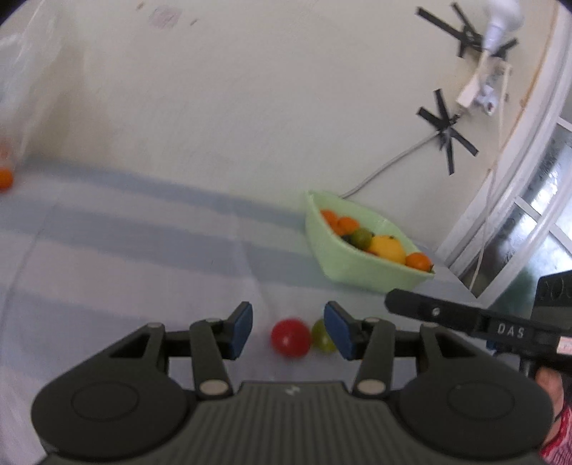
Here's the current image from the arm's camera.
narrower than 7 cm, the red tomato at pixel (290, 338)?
yes
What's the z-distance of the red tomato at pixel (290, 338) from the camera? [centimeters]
The depth is 17.8 cm.
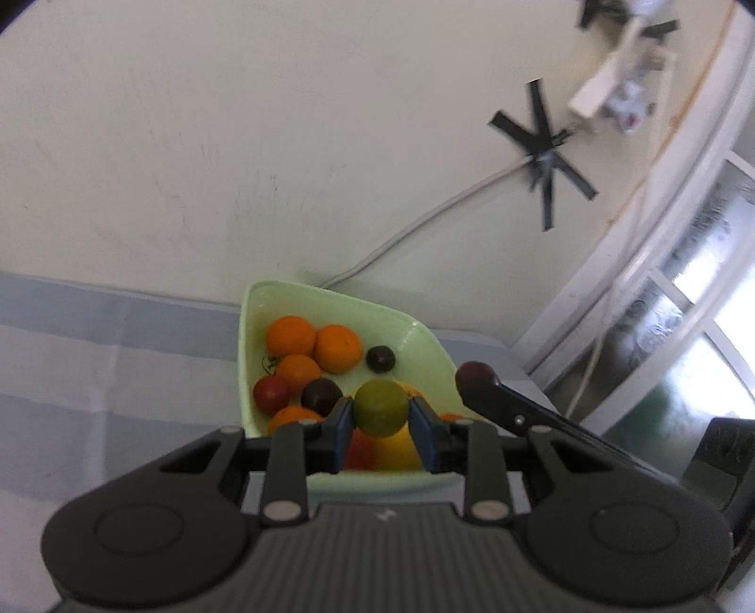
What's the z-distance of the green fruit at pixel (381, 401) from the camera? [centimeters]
The depth is 13.7 cm.
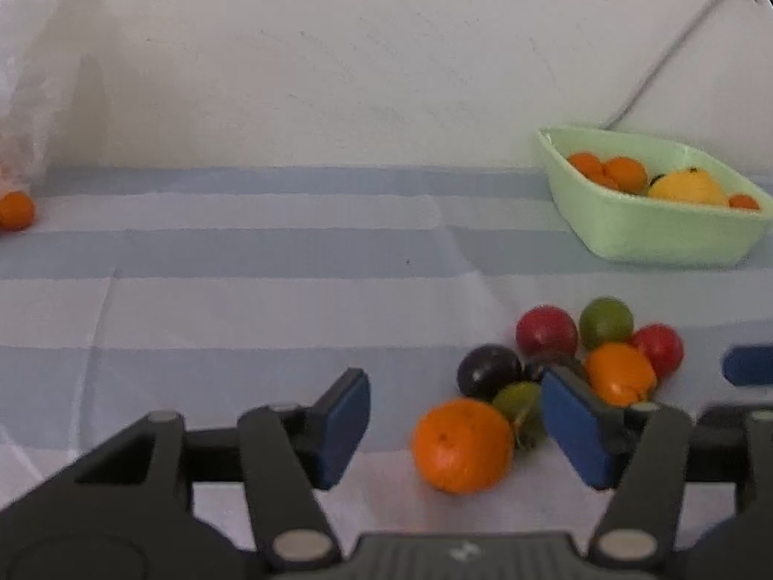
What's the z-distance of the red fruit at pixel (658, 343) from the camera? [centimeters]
The depth is 25.2 cm.
